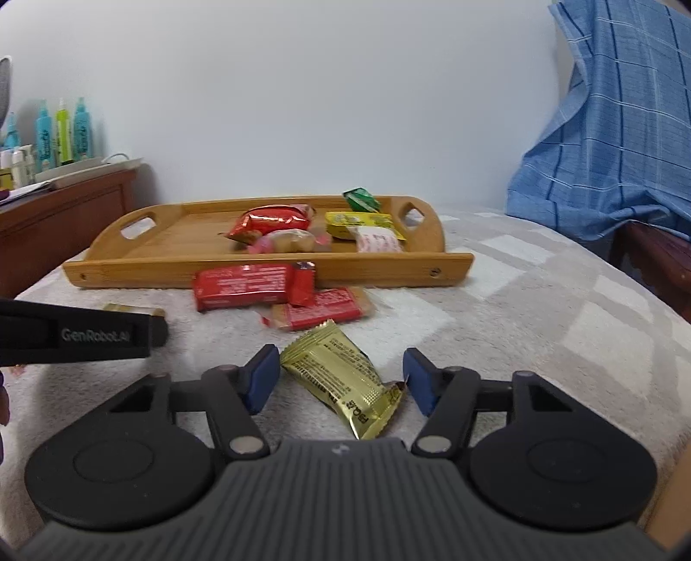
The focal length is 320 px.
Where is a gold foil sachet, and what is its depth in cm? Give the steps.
Pixel: (327, 363)
Edges: (322, 401), (366, 355)
Apparent size = √((366 - 322)² + (401 - 355)²) = 64 px
Actual size ≈ 2.8 cm
Depth = focal length · actual size / apparent size = 320 · 2.8 / 64 = 14.0 cm
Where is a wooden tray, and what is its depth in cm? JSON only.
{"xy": [185, 242], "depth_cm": 32.6}
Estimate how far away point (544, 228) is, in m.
0.493
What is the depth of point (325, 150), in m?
0.661
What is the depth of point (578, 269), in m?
0.299
